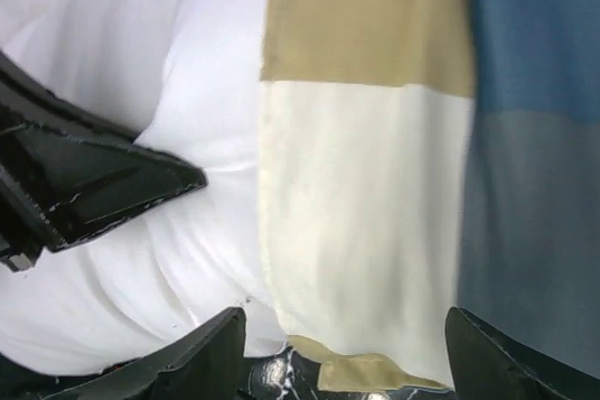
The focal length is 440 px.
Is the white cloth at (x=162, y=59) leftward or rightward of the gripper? Confirmed: left.
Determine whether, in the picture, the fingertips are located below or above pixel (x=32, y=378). In the picture, the fingertips are above pixel (x=32, y=378).
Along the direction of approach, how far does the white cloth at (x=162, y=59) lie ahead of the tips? 14.0 cm more.
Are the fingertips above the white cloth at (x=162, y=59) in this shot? No.
